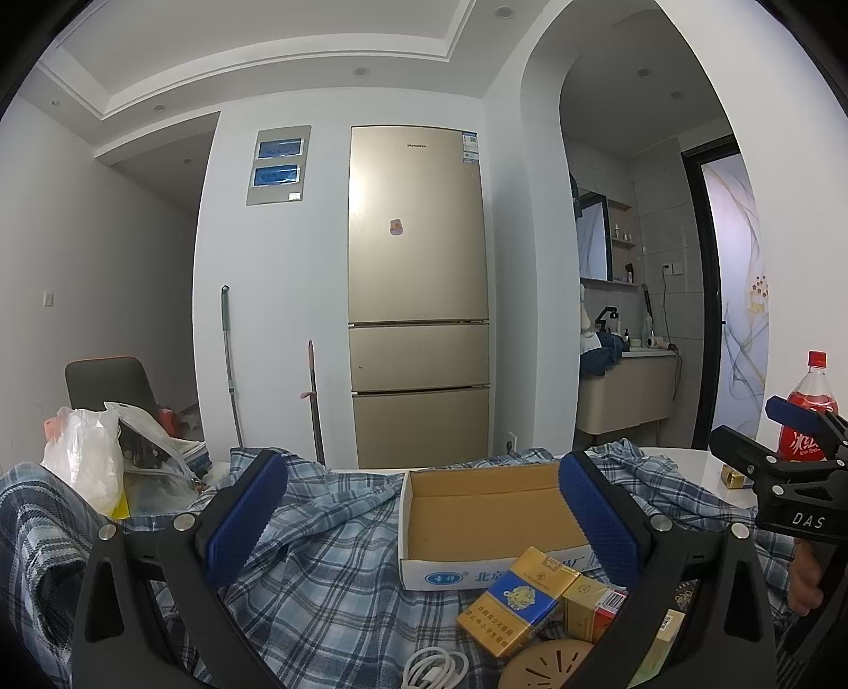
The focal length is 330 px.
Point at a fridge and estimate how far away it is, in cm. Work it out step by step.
Location: (416, 238)
Opposite edges: (349, 297), (488, 296)
Size in the image = sqrt((488 - 349)^2 + (297 - 296)^2) = 139 px
Real size ≈ 51.8 cm
Depth = focal length * real size / size in the image = 330 * 51.8 / 139 = 123.0 cm
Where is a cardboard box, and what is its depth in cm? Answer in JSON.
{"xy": [466, 522], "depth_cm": 34.7}
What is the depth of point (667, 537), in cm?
5.3
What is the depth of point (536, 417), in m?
1.40
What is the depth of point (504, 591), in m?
0.20
